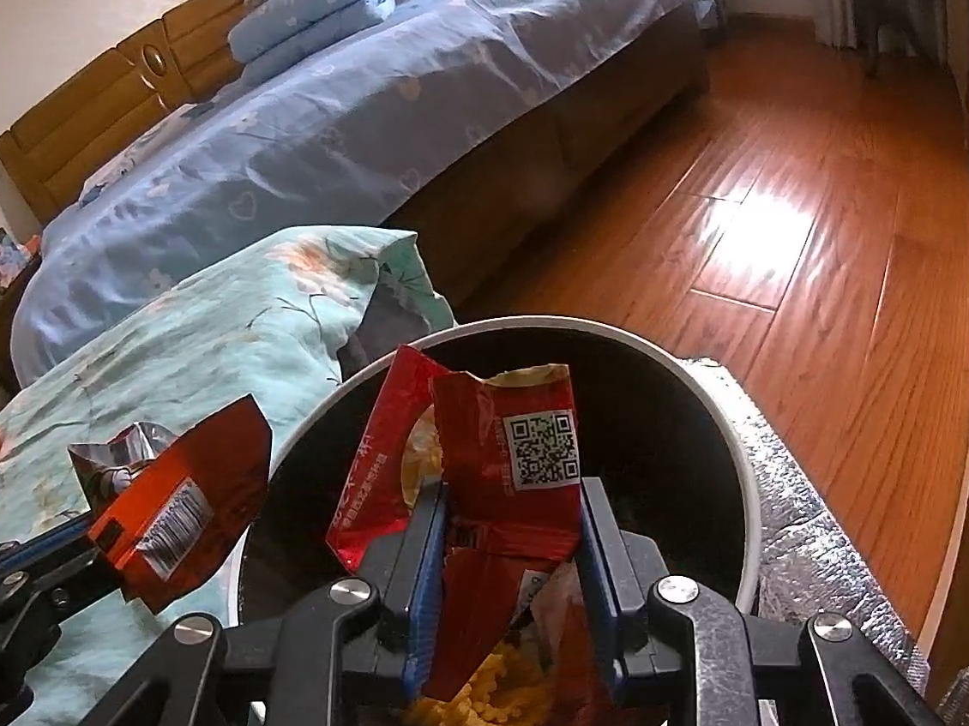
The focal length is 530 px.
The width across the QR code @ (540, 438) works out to 1.4 cm.
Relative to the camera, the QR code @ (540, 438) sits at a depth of 10.8 cm.
